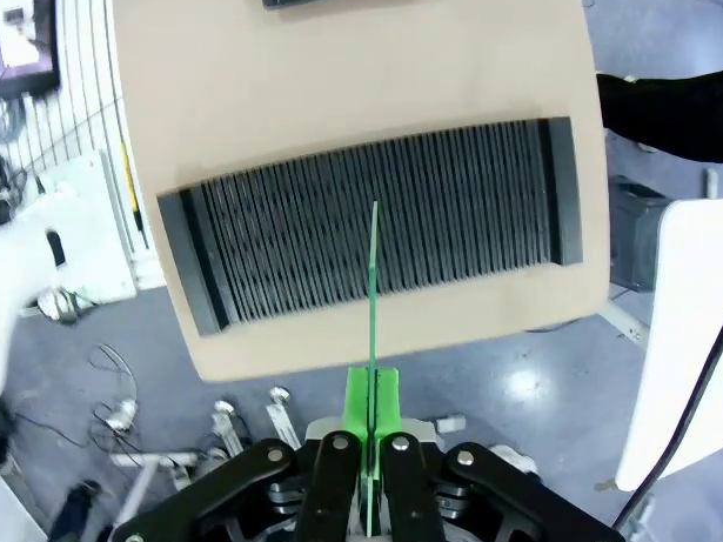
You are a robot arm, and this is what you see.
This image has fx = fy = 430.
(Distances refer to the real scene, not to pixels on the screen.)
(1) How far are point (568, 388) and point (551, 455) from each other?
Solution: Around 40.0 centimetres
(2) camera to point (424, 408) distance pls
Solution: Around 163.0 centimetres
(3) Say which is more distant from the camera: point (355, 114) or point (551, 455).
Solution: Point (551, 455)
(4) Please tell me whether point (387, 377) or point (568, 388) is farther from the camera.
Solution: Point (568, 388)
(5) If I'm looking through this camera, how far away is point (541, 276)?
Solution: Around 52.5 centimetres
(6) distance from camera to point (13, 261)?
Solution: Around 38.9 centimetres
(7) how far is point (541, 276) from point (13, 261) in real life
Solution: Around 68.0 centimetres
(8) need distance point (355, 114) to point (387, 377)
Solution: Around 38.8 centimetres
